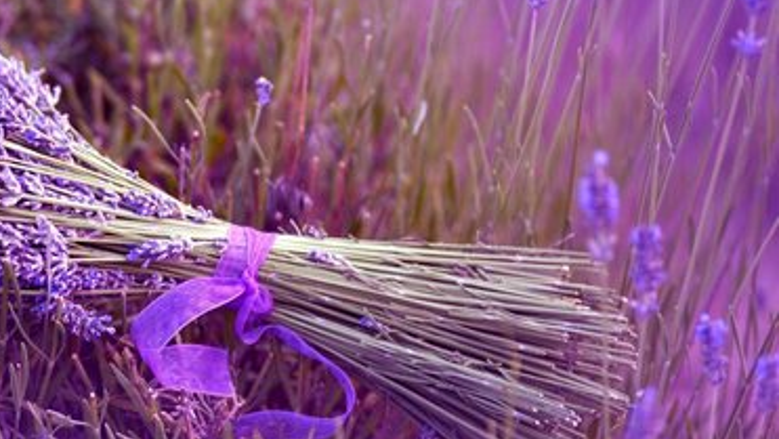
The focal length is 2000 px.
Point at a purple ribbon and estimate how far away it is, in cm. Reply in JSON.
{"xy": [248, 328], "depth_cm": 81.1}
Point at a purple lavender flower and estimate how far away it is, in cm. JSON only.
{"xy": [599, 206], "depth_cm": 65.6}
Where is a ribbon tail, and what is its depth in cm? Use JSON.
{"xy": [284, 416], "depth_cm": 78.0}
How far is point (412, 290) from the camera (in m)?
0.796
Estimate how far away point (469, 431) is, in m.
0.776
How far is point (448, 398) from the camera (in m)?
0.780
